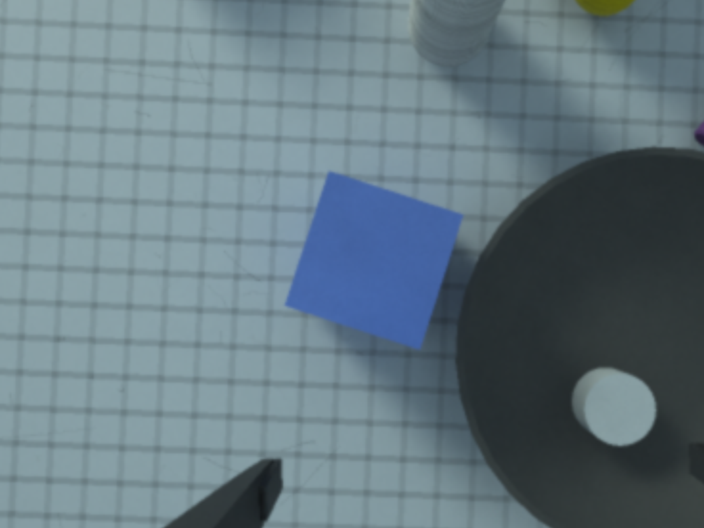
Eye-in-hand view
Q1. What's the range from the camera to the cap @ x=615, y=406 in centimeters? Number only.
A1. 22.3

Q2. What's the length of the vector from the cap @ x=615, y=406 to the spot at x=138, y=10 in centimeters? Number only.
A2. 24.7

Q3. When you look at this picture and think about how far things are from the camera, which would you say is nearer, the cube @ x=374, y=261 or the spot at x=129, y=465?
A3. cube @ x=374, y=261

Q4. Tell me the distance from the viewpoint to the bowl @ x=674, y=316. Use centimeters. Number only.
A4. 23.7

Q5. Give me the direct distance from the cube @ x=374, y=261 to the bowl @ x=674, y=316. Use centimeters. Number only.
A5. 13.1

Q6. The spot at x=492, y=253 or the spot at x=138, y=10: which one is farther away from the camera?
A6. spot at x=138, y=10

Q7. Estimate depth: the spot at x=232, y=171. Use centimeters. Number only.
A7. 25.0

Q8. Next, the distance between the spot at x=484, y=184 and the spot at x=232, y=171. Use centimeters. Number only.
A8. 10.4

